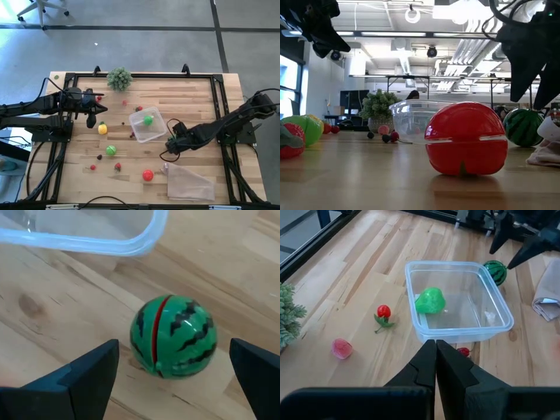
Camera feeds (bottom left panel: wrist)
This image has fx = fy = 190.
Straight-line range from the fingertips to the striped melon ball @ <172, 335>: 1.1 cm.
